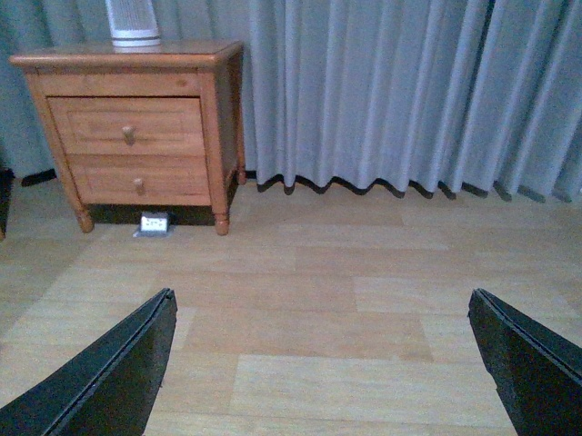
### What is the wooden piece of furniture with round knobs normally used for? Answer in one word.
Storage

### What's the as-the-crow-flies distance from the surface at (216, 187) to the floor seen at (318, 273)? I need it in inches.
My estimate is 13.9 inches.

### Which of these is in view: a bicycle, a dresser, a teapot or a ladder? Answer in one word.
Dresser

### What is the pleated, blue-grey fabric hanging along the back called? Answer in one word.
Curtain

### The surface at (495, 190) or the floor seen at (318, 273): which one is nearer the camera?
That's the floor seen at (318, 273).

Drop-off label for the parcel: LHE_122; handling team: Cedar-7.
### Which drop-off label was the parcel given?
The parcel's drop-off label is LHE_122.

